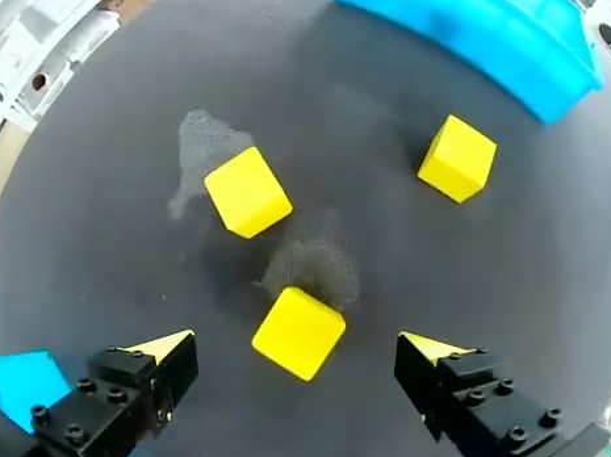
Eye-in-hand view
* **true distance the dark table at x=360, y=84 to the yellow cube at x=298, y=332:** 154 mm
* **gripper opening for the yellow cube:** 31 mm
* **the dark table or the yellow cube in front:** The yellow cube
